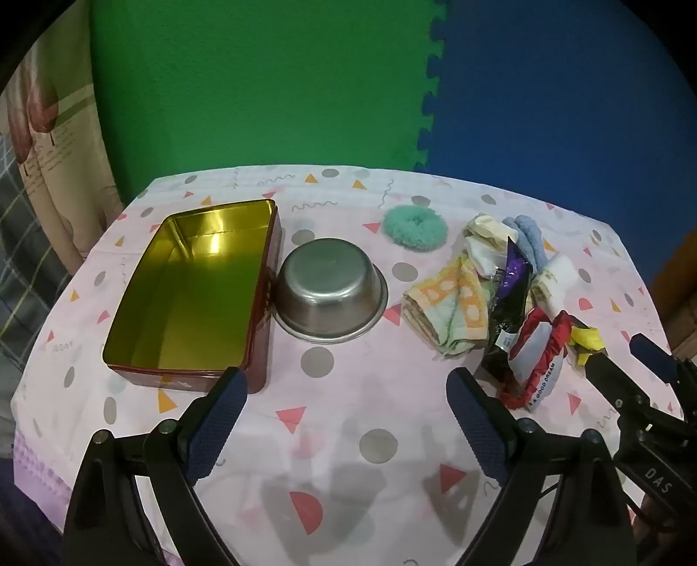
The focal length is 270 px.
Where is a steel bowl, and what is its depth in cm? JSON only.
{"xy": [330, 291], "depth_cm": 24.7}
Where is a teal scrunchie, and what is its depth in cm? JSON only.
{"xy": [412, 227], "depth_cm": 32.8}
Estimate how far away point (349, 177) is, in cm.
44.6
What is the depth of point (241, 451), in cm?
19.0
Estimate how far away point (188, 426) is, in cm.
6.6
